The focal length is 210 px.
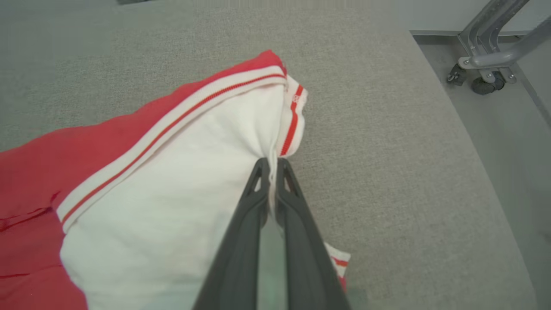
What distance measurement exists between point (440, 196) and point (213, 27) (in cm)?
29.2

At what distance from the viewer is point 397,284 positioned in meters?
0.16

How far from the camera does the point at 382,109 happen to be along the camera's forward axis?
0.21 metres

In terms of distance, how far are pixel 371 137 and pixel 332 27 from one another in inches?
5.80

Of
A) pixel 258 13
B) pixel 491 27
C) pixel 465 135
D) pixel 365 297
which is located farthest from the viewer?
pixel 491 27

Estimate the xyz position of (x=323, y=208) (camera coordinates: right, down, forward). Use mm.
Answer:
(39, 46, 171)

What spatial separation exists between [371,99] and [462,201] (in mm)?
125

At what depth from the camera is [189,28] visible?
24.0cm

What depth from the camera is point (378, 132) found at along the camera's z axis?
0.657 ft

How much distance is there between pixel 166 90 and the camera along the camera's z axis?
201 millimetres

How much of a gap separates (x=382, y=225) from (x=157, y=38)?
0.961 feet

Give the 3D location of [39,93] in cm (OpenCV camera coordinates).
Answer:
(-23.2, -5.7, 19.5)

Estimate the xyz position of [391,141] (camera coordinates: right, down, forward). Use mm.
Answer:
(111, -10, 198)

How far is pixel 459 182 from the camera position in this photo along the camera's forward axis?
19.0 cm

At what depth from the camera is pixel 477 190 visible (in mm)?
188

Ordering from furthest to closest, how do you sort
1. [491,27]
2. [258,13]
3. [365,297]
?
[491,27] > [258,13] > [365,297]

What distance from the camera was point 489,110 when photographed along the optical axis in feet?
2.09

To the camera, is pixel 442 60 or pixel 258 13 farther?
pixel 442 60

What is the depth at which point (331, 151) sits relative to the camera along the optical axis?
189mm

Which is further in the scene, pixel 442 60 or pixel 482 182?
pixel 442 60

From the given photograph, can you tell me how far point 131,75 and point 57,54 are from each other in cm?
10.3

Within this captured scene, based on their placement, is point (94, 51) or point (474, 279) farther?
point (94, 51)

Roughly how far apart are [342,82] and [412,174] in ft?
0.37
